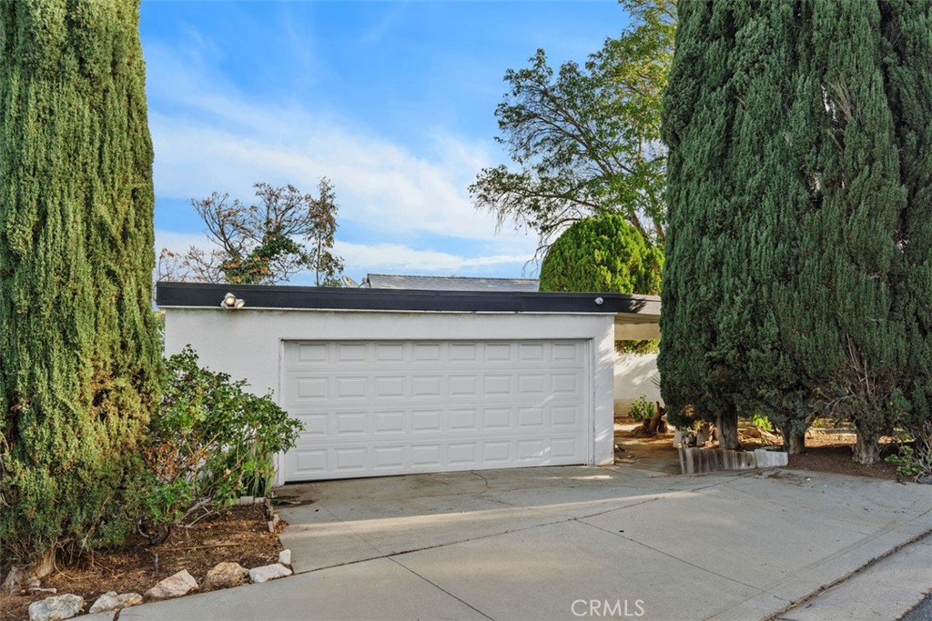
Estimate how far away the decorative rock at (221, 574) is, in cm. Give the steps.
Opposite edges: (204, 578), (247, 571)
Actual span: about 23.8 cm
Span in the image = sqrt((247 - 204)^2 + (578 - 571)^2) = 44 px
Focal length: about 650 px
Distance from the camera = focal length * actual span / span in the image = 650 * 23.8 / 44 = 351.6 cm
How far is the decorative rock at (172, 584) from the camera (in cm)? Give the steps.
Opposite edges: (148, 599), (194, 577)
Actual span: about 26.4 cm
Span in the image = sqrt((194 - 148)^2 + (599 - 577)^2) = 51 px
Distance from the camera = focal length * actual span / span in the image = 650 * 26.4 / 51 = 336.5 cm
